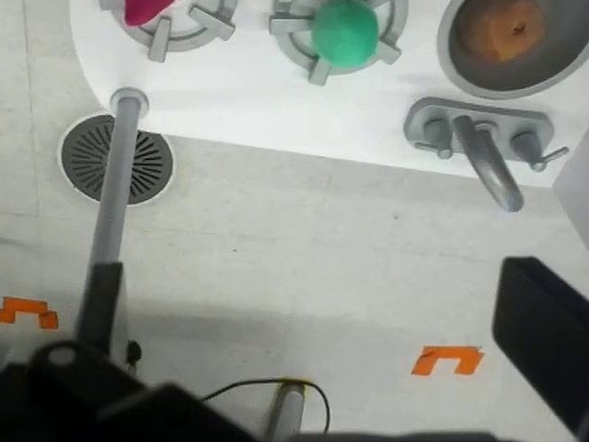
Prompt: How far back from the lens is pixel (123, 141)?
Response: Approximately 0.665 m

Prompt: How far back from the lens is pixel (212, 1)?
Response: Approximately 0.657 m

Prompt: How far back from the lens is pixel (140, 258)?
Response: Approximately 1.476 m

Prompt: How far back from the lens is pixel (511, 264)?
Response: Approximately 0.165 m

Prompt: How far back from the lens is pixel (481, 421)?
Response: Approximately 1.902 m

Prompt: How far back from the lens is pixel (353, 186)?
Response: Approximately 1.381 m

